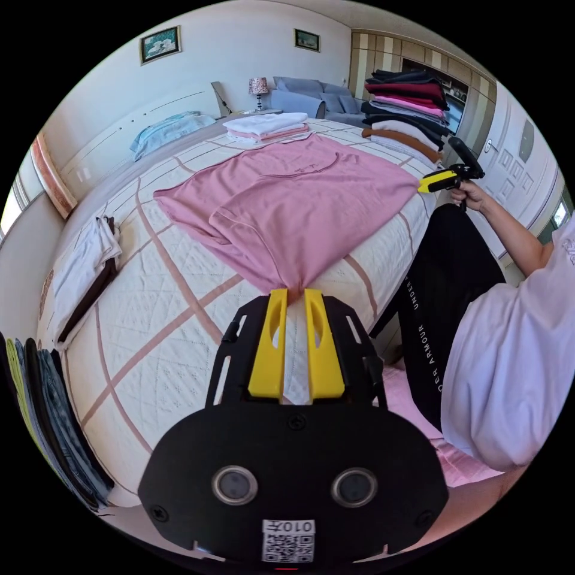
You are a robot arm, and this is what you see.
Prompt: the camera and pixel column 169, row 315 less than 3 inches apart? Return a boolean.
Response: false

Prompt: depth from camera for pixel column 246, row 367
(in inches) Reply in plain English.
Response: 2.7 inches or so.

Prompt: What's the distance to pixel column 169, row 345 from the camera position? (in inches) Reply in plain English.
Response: About 6.3 inches from the camera.

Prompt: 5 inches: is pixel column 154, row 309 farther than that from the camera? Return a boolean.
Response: true

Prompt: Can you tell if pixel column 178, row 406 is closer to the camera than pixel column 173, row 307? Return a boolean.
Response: true

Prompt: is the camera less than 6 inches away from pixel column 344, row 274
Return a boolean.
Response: false

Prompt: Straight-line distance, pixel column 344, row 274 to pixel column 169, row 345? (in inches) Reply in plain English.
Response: I get 9.2 inches.

